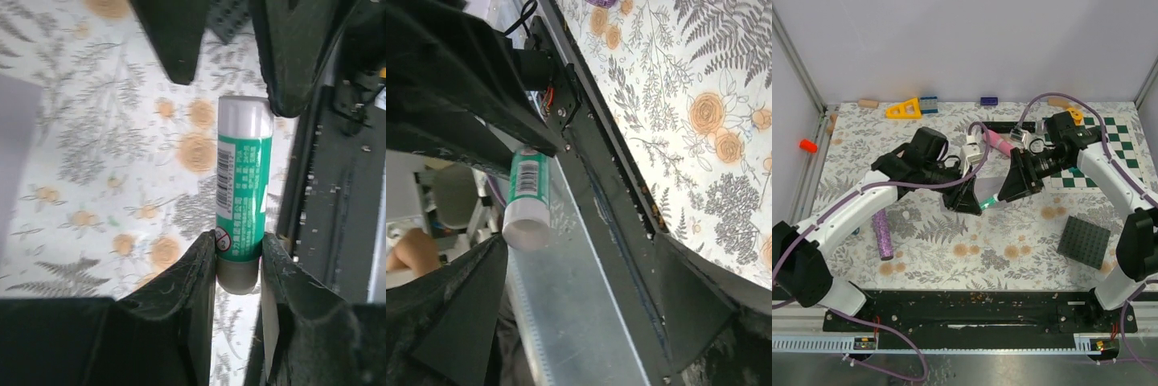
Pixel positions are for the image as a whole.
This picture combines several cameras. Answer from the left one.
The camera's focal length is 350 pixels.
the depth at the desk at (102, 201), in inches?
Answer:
13.0
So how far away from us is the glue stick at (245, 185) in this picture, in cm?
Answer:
12.0
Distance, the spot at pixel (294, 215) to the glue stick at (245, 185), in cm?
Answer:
29.3
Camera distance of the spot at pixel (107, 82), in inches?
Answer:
13.5
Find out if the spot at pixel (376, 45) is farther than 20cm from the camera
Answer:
yes
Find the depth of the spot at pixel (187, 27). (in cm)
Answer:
15.2
